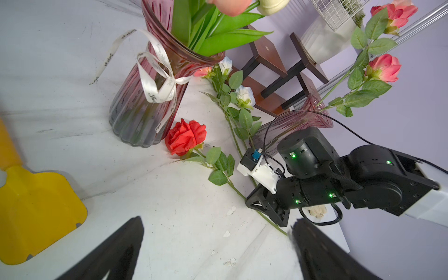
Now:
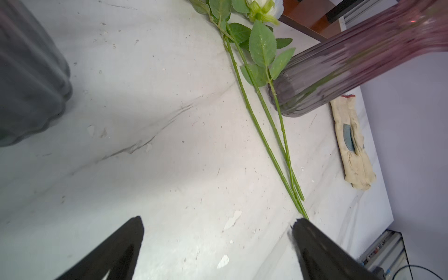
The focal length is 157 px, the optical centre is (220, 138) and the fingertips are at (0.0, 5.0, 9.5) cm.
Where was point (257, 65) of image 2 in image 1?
[242, 128]
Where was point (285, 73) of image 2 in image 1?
[257, 133]
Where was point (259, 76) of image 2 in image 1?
[244, 133]
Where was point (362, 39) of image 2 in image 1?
[292, 119]
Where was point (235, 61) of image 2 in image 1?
[231, 125]
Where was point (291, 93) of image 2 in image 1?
[262, 143]
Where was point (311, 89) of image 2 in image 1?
[273, 140]
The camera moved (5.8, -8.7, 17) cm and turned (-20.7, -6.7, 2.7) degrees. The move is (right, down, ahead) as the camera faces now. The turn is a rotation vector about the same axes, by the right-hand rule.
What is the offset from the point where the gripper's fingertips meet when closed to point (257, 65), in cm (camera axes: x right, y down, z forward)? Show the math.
Match in image 1: (242, 128)
Lens distortion: small
Corrected for the turn = (242, 128) rotated by (20.7, 6.7, -2.7) degrees = (262, 64)
Shift in x = 262 - 257 = 5 px, too small to triangulate
Depth by eye ~ 26.5 cm
Right of the camera ~ 6.2 cm
Down from the camera ~ -11.4 cm
Offset = (right, down, depth) - fingertips = (6.2, -11.4, 26.5) - (0.0, 5.0, 9.5) = (6.2, -16.4, 17.0) cm
Between the fingers? no
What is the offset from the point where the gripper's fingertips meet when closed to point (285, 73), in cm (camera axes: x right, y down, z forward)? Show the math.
Match in image 1: (257, 133)
Lens distortion: small
Corrected for the turn = (257, 133) rotated by (20.7, 6.7, -2.7) degrees = (280, 69)
Shift in x = 280 - 285 = -5 px, too small to triangulate
Depth by eye ~ 26.7 cm
Right of the camera ~ 11.1 cm
Down from the camera ~ -10.2 cm
Offset = (right, down, depth) - fingertips = (11.1, -10.2, 26.7) - (0.0, 5.0, 9.5) = (11.1, -15.2, 17.2) cm
Between the fingers? no
